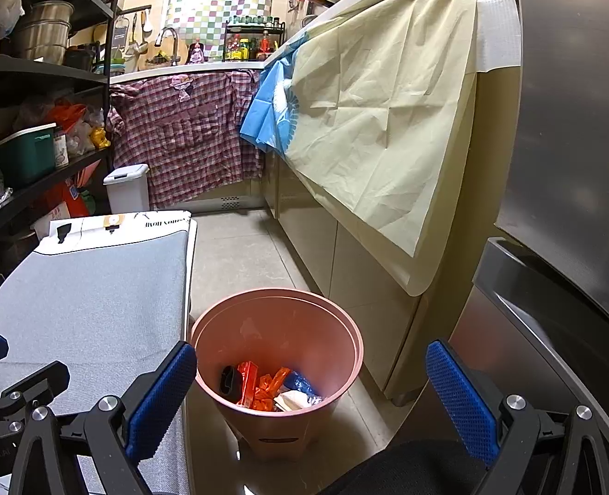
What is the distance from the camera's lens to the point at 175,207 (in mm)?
1421

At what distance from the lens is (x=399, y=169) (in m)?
0.29

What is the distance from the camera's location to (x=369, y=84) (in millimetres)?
375

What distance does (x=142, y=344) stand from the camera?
0.29m

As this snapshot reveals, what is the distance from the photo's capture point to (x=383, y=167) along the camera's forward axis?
330 mm

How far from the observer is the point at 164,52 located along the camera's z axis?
128.3 centimetres

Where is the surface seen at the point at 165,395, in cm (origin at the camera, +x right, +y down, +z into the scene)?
(-4.7, 4.9, 7.7)

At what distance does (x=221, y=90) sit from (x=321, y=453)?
147.3 centimetres

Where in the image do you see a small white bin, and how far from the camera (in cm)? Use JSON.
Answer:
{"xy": [128, 189], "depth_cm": 108.0}

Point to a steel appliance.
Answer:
(588, 194)

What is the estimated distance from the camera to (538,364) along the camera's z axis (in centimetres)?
12.3

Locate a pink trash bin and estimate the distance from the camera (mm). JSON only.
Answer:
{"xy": [338, 333], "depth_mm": 439}

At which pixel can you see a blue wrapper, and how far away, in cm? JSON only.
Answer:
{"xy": [299, 381], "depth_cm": 52.2}

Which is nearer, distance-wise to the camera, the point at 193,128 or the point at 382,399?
the point at 382,399

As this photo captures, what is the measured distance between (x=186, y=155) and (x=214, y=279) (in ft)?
2.33

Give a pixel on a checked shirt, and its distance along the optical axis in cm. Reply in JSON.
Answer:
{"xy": [190, 134], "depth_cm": 126.1}

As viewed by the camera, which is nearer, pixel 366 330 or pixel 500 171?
pixel 500 171

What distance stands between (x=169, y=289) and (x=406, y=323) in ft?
1.20

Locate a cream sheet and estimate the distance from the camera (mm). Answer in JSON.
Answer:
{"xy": [371, 115], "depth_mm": 367}

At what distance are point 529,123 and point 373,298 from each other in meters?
0.41

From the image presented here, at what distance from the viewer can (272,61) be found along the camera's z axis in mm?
1023

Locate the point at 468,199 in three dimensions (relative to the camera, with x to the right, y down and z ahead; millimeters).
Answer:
(172, -53, 263)

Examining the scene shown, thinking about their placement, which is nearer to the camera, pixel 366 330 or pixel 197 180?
pixel 366 330
